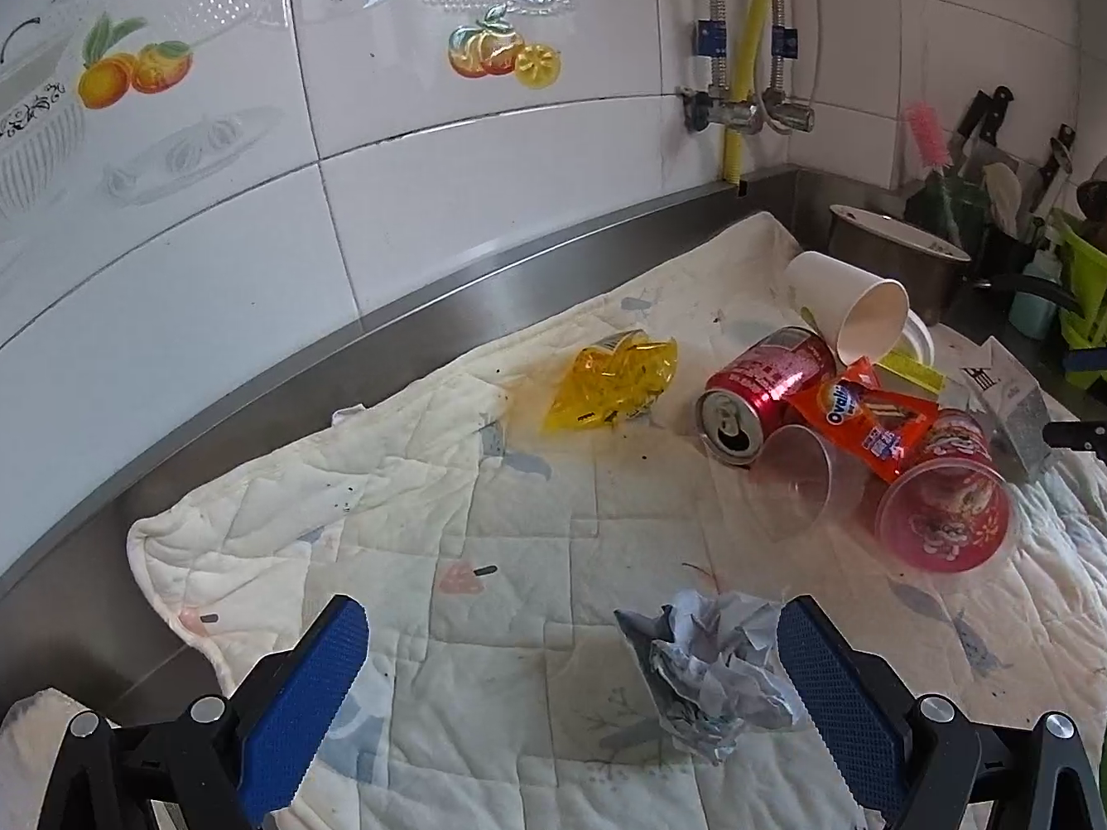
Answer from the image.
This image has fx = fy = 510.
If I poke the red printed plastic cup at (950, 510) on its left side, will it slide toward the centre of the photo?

no

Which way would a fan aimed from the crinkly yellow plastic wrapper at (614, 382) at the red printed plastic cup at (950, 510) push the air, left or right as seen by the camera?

right

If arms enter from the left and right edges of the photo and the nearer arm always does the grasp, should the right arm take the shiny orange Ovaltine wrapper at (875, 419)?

yes

